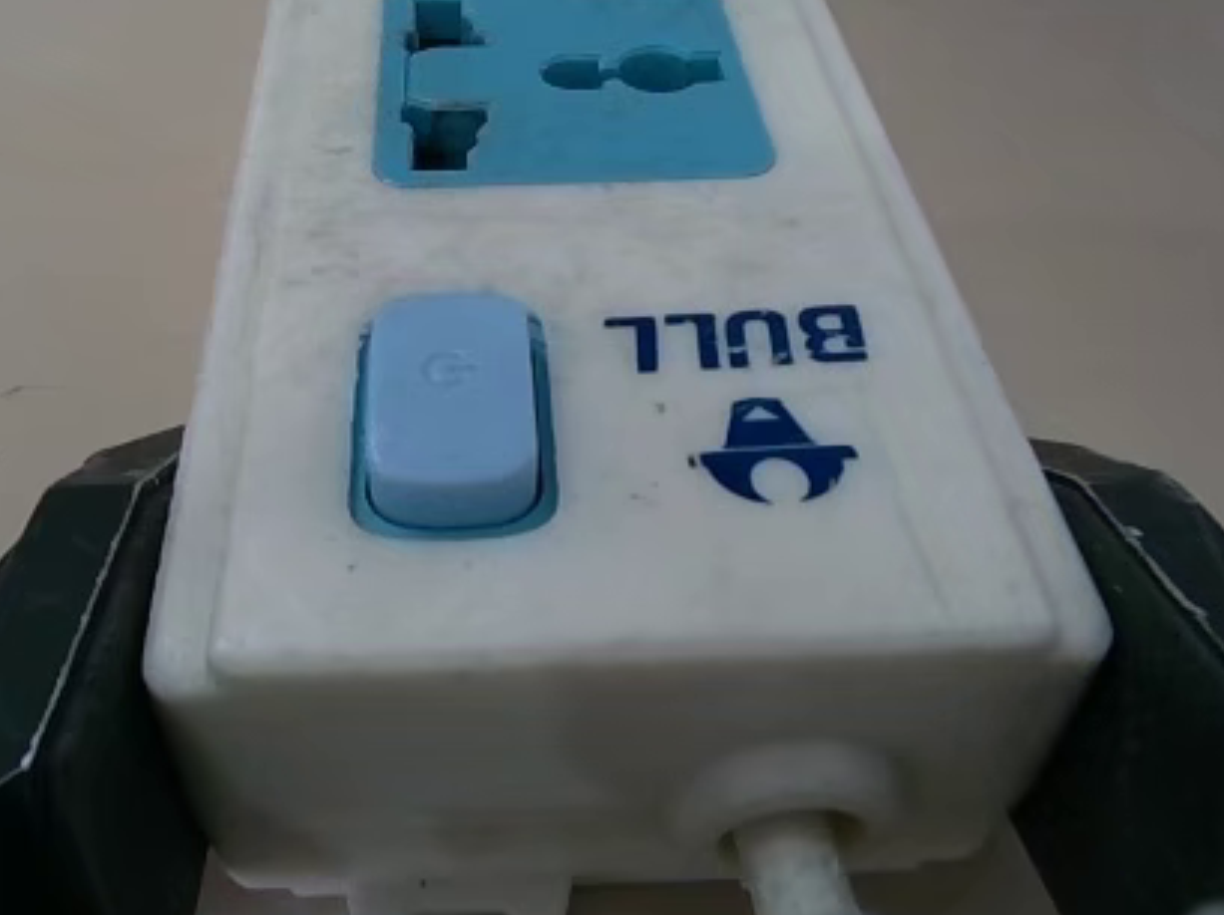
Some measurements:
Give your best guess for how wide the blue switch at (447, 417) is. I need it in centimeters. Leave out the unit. 1
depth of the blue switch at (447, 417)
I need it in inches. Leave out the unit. 3
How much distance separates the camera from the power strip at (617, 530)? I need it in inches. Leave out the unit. 3
